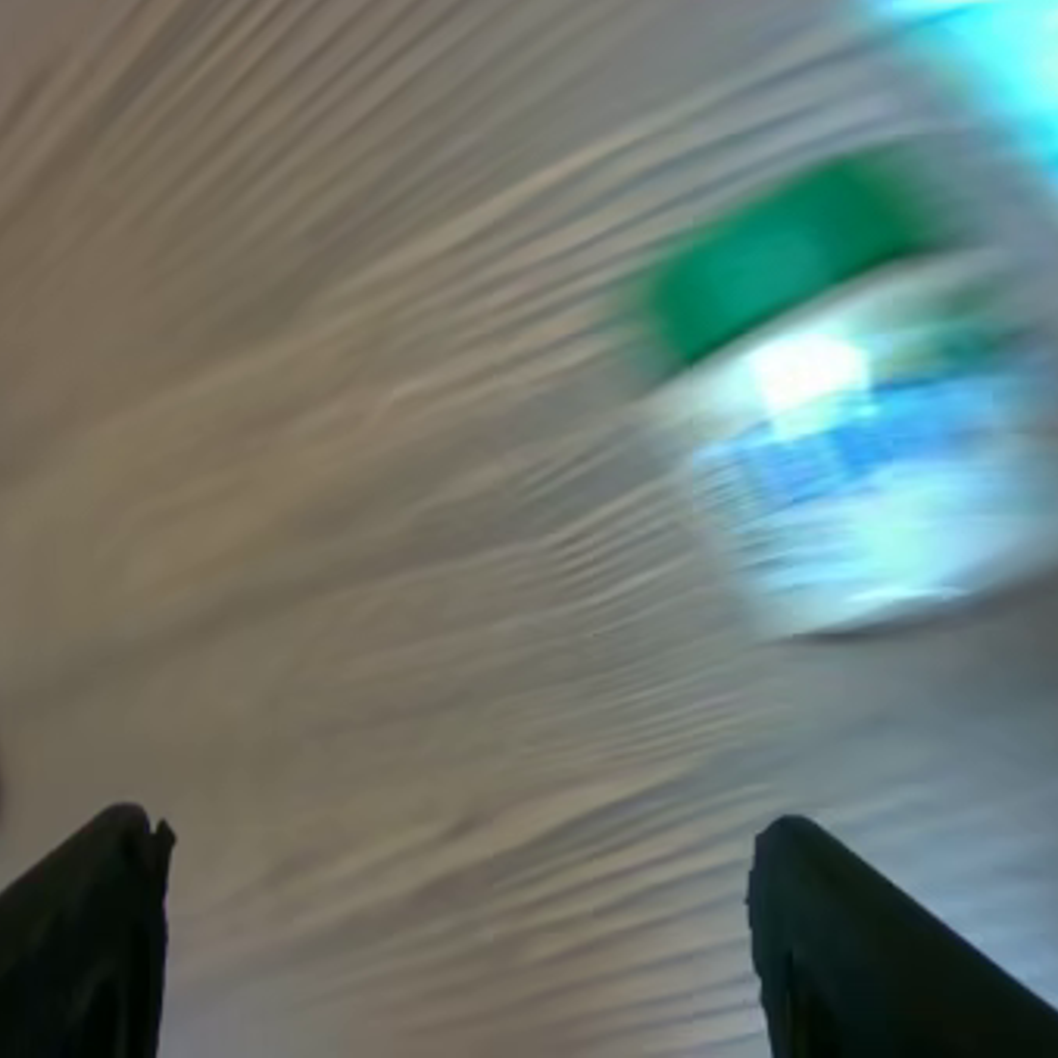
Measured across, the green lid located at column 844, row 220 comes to 27 mm.
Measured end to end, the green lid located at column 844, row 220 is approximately 68 mm.
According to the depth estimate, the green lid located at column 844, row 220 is 237 mm from the camera.
